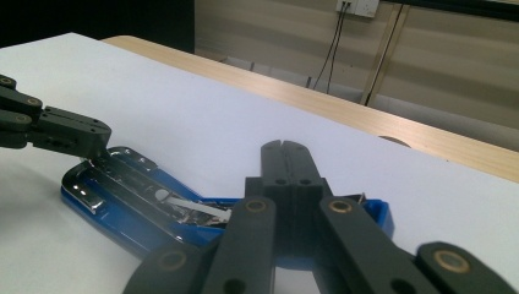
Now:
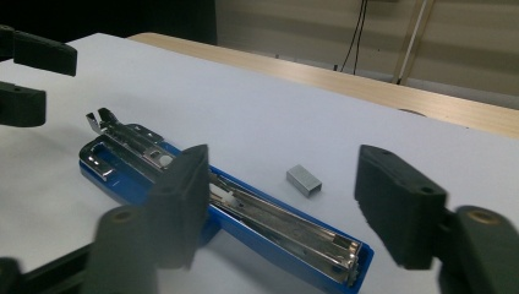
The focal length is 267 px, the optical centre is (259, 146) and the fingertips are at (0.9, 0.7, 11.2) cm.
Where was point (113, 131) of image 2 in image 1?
[104, 165]
